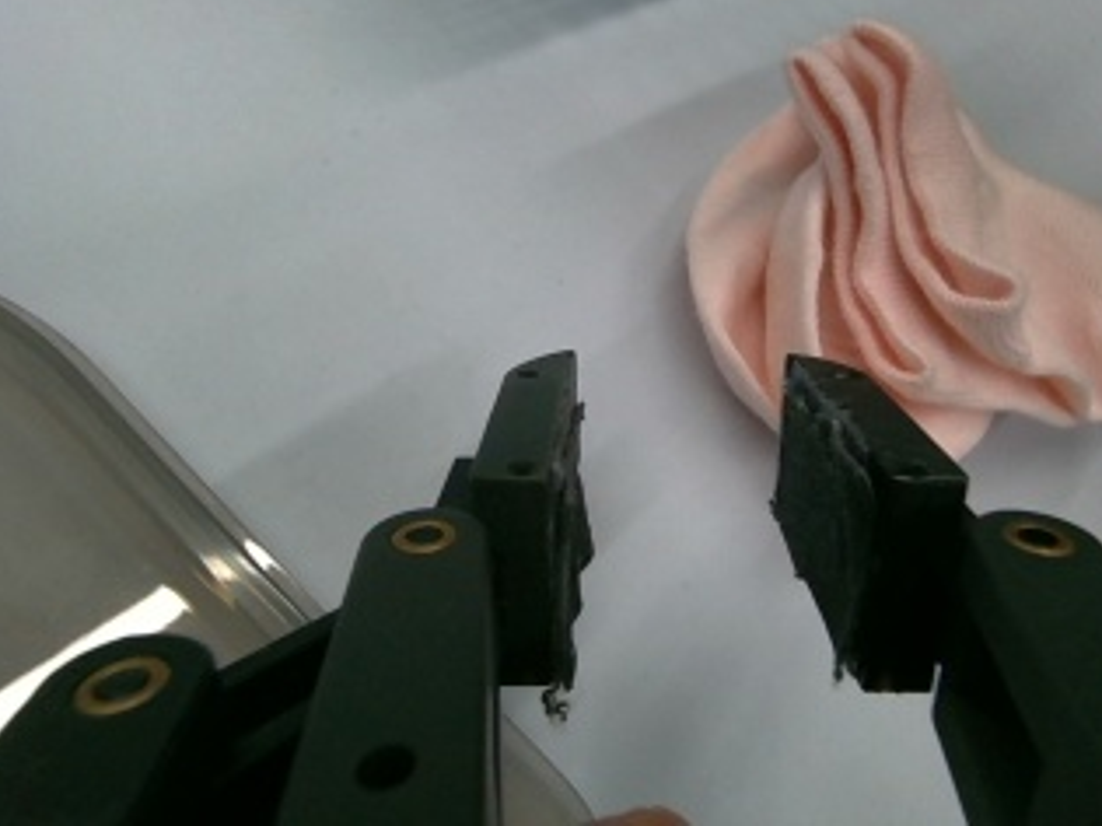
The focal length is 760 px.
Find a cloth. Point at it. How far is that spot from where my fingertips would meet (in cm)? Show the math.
Where the fingertips would meet: at (672, 419), depth ≈ 11.2 cm
Cloth: at (890, 257), depth ≈ 13.7 cm
Forward = object depth − fingertip depth = 13.7 − 11.2 = 2.5 cm
Right of the fingertips ≈ 4.2 cm
Down from the fingertips ≈ -2.9 cm
Distance = √(forward² + right² + down²) = √(2.5² + 4.2² + (-2.9)²) = 5.7 cm
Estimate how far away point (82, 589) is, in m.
0.10
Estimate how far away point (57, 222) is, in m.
0.12
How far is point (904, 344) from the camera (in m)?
0.14
